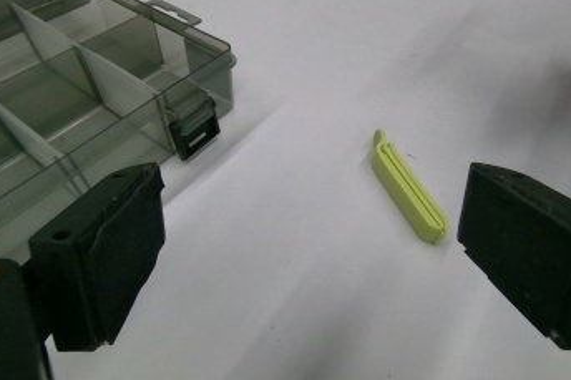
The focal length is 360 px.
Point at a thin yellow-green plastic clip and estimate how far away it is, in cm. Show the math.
Location: (425, 216)
Edges: (374, 142), (441, 239)
Apparent size = sqrt((441 - 374)**2 + (239 - 142)**2) = 118 px
Real size ~ 5.8 cm
Depth = focal length * real size / apparent size = 360 * 5.8 / 118 = 17.7 cm
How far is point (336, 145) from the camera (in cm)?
20.4
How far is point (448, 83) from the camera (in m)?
0.242
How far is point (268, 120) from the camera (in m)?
0.214
